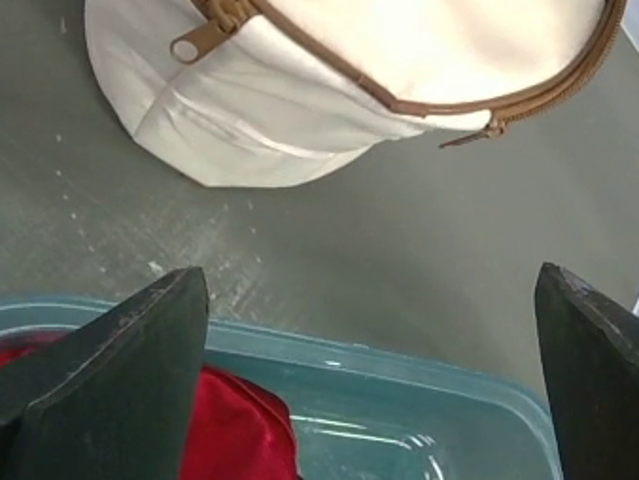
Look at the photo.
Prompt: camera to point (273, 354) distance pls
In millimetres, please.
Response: Around 313 millimetres.

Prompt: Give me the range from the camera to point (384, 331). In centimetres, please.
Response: Around 43.4 centimetres.

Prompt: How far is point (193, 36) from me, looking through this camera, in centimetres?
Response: Around 22.6 centimetres.

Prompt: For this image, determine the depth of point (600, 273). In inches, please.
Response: Around 21.3 inches.

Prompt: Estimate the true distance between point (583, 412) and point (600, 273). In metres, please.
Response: Around 0.457 metres.

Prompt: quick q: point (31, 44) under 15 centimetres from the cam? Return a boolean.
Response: False

